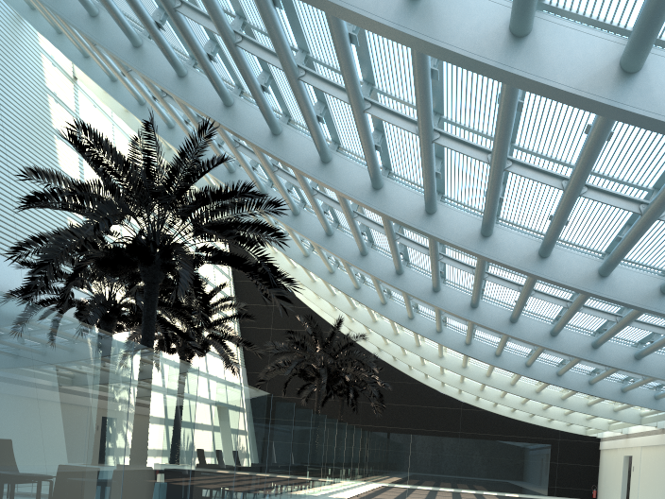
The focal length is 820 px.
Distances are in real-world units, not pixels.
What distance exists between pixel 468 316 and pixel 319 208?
167 inches

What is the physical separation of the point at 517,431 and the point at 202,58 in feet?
110

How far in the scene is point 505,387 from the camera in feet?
99.8

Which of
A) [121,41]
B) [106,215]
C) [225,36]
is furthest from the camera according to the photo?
[121,41]

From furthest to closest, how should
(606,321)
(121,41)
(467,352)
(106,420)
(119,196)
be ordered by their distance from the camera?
(467,352)
(606,321)
(121,41)
(119,196)
(106,420)

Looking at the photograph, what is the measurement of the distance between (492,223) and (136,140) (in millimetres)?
6746

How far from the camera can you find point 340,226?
20.4m

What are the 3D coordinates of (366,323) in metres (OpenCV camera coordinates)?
(1.32, 2.80, 31.76)

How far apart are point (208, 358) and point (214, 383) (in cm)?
2392

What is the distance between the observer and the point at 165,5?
1157cm

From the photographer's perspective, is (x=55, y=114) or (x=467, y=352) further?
(x=55, y=114)

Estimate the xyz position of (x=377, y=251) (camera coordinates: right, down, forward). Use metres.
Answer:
(1.05, 0.08, 19.82)

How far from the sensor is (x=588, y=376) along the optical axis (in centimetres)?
2427

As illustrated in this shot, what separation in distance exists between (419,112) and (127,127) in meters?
25.2

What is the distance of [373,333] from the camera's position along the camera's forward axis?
124 feet

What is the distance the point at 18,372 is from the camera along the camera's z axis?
7918 millimetres

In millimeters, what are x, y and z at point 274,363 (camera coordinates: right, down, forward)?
(-2326, 4472, 32803)

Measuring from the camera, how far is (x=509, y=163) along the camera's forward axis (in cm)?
1052

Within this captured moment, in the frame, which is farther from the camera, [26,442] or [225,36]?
[225,36]

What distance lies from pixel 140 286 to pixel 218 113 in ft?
23.0

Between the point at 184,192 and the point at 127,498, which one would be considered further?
the point at 184,192

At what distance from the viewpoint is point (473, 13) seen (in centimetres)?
755

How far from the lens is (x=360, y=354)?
32723 millimetres
